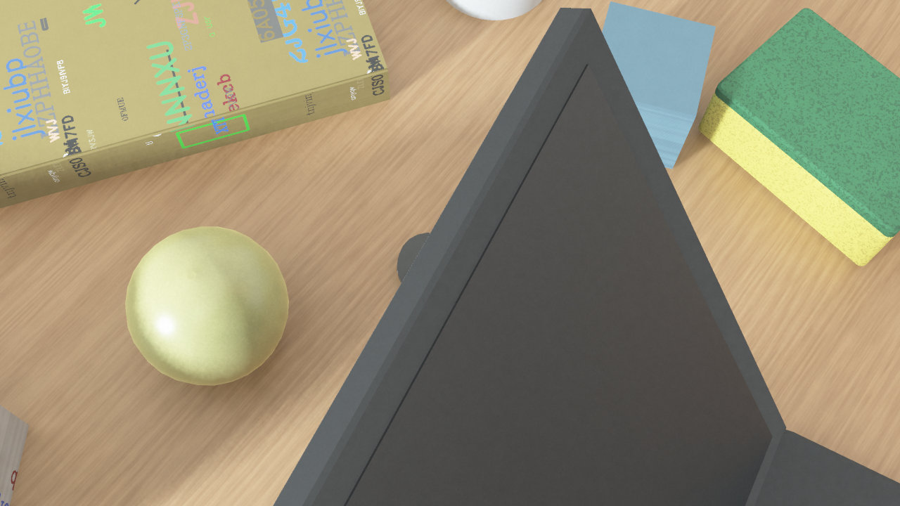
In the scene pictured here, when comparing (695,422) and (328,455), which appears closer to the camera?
(328,455)

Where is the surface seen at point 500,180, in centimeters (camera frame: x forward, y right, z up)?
(21.4, 1.0, 1.5)

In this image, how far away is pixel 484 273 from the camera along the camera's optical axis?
214 millimetres

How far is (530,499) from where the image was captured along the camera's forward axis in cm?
24.4

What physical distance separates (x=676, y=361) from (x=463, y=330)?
103 millimetres

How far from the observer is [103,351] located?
1.302ft

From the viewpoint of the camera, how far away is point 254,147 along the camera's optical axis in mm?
432

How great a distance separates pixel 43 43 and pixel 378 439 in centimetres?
29.8

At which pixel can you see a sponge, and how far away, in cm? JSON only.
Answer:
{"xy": [817, 131], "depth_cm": 40.0}

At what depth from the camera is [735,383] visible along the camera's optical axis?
331 mm

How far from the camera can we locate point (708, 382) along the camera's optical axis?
31.4 cm

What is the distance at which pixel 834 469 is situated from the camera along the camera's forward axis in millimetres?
371

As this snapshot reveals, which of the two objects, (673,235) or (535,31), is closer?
(673,235)

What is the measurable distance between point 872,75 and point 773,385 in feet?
0.420

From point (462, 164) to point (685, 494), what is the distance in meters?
0.172

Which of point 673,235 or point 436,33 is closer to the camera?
point 673,235

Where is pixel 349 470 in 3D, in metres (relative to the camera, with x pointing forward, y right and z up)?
(0.192, -0.019, -0.040)

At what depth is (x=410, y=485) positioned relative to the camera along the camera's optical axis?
207 mm
